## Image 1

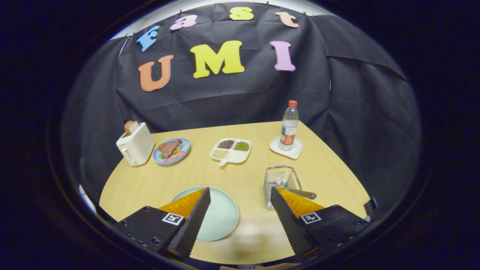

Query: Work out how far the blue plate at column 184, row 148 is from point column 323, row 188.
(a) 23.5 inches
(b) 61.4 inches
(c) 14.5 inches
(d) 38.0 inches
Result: (a)
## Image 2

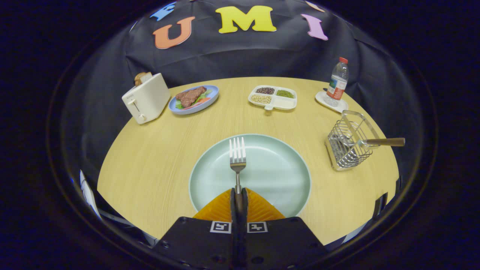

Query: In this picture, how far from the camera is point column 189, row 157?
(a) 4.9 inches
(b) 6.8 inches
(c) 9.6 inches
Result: (c)
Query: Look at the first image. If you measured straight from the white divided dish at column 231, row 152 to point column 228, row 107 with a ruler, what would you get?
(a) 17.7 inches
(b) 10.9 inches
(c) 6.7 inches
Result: (a)
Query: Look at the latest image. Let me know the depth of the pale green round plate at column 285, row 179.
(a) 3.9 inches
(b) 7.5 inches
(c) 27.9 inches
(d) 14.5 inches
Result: (b)
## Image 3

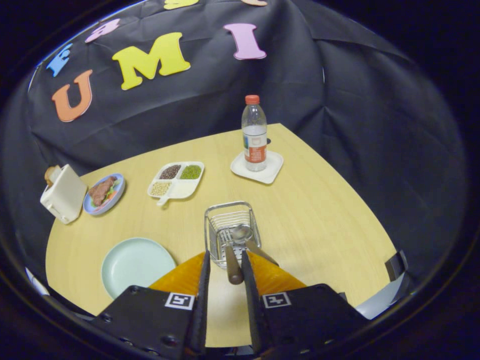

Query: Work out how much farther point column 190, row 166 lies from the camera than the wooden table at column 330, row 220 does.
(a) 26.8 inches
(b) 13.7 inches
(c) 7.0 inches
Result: (c)
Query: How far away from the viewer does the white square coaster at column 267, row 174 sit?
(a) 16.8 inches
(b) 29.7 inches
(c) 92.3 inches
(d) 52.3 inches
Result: (a)
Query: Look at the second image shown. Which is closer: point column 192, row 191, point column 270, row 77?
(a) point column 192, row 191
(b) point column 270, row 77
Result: (a)
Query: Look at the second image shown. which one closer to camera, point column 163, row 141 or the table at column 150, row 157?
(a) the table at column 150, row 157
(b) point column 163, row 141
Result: (a)
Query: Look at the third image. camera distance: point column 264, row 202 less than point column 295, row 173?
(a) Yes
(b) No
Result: (a)
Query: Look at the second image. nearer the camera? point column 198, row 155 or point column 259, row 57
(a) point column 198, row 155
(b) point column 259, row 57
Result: (a)
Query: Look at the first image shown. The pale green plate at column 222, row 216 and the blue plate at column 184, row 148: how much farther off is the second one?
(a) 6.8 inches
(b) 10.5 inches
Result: (b)
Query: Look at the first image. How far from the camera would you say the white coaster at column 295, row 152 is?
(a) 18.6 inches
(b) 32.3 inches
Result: (a)
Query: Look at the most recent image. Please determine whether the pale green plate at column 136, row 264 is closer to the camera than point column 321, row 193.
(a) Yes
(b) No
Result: (a)
